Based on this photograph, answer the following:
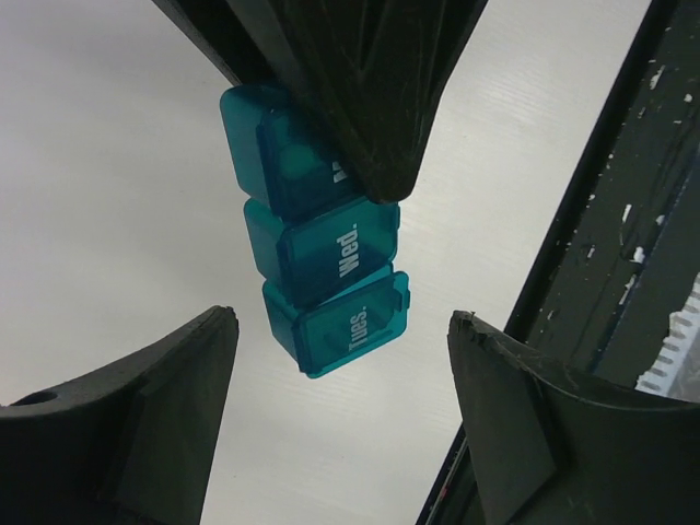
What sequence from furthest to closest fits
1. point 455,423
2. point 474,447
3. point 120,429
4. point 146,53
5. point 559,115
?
point 455,423 → point 559,115 → point 146,53 → point 474,447 → point 120,429

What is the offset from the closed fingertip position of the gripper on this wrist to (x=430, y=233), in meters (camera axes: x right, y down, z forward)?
(0.059, -0.040, 0.151)

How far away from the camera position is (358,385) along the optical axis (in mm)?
314

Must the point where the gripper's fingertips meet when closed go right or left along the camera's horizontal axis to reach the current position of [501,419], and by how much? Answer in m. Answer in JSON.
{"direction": "right", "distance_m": 0.038}

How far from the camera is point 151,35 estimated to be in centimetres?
26.6

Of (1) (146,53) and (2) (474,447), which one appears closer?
(2) (474,447)

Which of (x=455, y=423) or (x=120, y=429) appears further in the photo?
(x=455, y=423)

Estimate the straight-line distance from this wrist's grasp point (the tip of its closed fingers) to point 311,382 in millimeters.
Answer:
176

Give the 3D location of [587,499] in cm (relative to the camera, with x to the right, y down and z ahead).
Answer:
(3.8, 3.8, 6.8)

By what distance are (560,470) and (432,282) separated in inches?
9.33

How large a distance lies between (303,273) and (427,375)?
0.761ft

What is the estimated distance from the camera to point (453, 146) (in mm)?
292

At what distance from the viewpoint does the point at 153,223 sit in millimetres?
284

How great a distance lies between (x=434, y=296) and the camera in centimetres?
30.8

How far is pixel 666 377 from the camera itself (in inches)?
13.00

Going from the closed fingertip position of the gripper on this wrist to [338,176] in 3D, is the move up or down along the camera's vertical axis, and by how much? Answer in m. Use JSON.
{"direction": "up", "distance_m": 0.039}

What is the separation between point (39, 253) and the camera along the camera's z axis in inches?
11.08

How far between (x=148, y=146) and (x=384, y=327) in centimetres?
22.1

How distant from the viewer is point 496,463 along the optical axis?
0.335 ft

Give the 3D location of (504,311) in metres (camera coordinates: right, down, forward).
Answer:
(0.113, 0.034, 0.314)

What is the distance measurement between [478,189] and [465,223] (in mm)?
25

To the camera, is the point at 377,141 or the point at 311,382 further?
the point at 311,382

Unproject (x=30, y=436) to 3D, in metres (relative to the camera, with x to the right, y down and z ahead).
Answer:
(-0.039, 0.021, 0.051)

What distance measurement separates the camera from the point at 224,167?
282mm

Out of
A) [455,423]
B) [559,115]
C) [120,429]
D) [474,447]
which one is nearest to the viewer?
[120,429]

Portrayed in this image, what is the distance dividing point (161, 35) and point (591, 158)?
300 mm

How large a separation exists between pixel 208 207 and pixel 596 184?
272 mm
